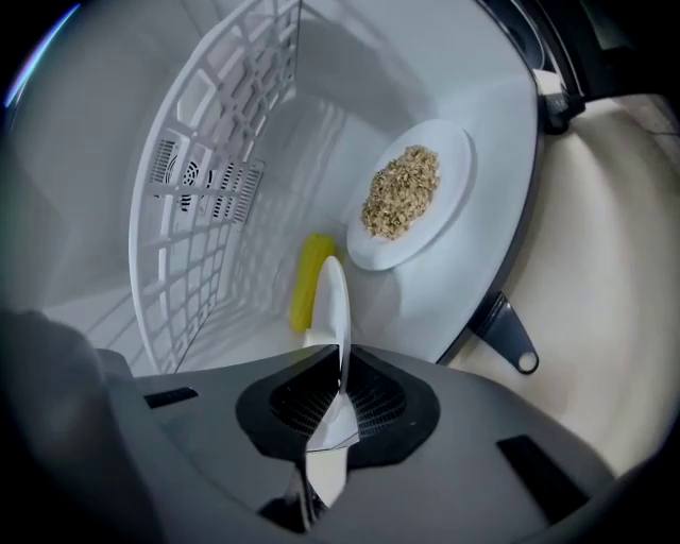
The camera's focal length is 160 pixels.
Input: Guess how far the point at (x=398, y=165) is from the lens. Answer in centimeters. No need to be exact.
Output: 12 centimeters
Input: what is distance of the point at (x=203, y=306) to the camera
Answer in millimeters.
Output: 202 millimeters
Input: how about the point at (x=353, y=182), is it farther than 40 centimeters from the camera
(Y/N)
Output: N
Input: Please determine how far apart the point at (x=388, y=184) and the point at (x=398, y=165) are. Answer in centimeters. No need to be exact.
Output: 2 centimeters
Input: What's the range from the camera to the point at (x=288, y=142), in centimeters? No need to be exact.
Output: 18 centimeters
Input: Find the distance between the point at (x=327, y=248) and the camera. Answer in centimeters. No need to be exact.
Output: 21 centimeters
